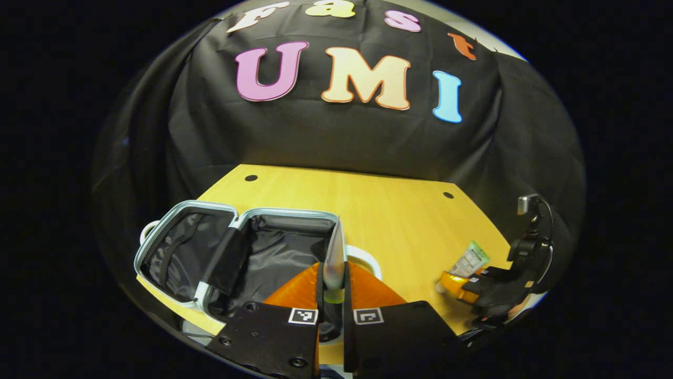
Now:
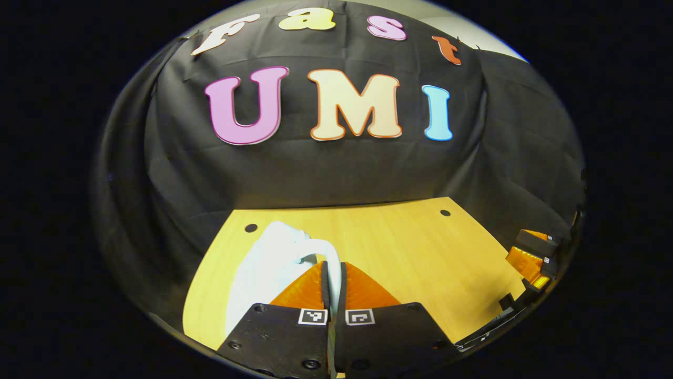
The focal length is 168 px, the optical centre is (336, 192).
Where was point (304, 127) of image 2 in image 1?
[316, 90]
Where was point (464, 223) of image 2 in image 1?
[466, 208]
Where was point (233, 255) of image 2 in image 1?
[226, 197]
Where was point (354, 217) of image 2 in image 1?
[352, 181]
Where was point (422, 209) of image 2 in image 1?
[424, 187]
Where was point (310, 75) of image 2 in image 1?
[328, 50]
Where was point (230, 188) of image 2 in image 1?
[240, 142]
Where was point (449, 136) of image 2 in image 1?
[458, 119]
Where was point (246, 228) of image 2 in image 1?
[246, 178]
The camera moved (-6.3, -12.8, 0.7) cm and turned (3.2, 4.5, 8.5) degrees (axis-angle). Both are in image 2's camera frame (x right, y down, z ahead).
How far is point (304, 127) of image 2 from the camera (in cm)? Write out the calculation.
In image 1: (316, 90)
Lens distortion: too large to triangulate
Depth ≈ 50.4 cm
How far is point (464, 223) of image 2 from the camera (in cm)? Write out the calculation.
In image 1: (466, 208)
Lens distortion: too large to triangulate
Depth ≈ 59.0 cm
